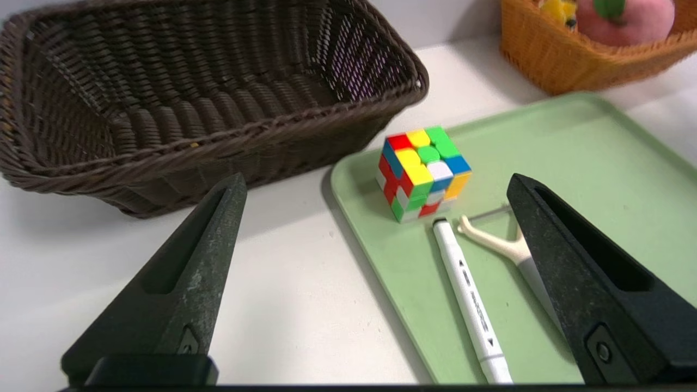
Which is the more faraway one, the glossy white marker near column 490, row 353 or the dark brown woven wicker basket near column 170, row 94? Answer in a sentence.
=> The dark brown woven wicker basket is the more distant one.
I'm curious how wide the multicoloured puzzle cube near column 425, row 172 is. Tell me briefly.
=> Probably around 7.7 cm.
